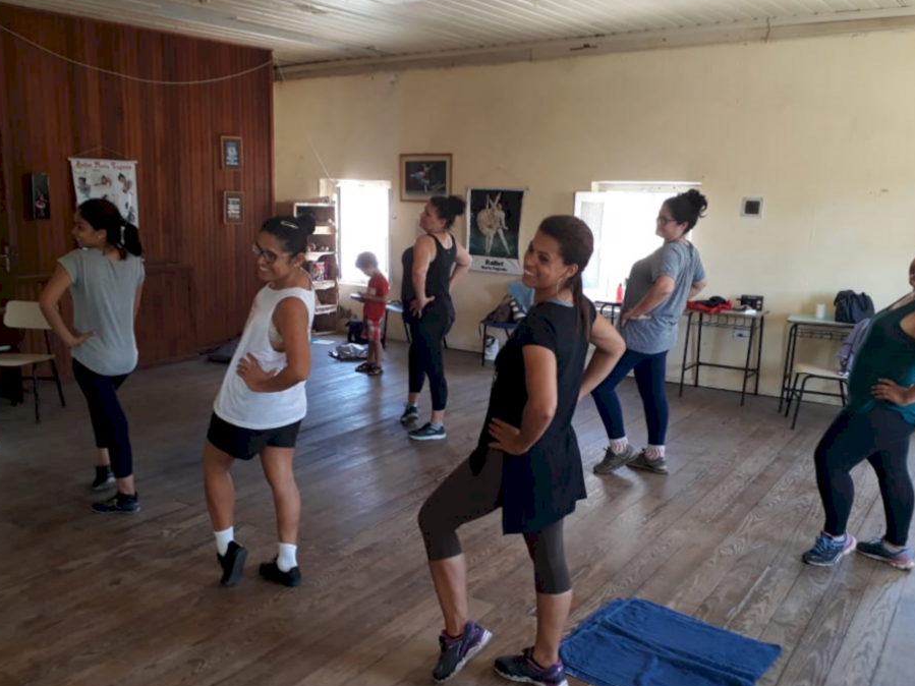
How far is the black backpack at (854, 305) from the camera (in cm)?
619.1
